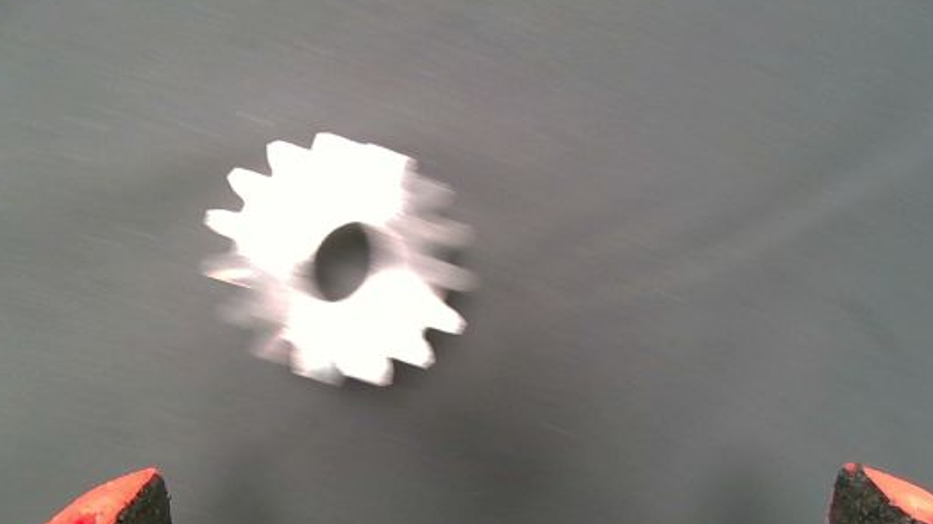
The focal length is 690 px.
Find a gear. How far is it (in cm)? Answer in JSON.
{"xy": [331, 190], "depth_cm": 13.1}
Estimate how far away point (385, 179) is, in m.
0.132
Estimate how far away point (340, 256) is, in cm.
13.5
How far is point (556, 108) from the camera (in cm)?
13.9
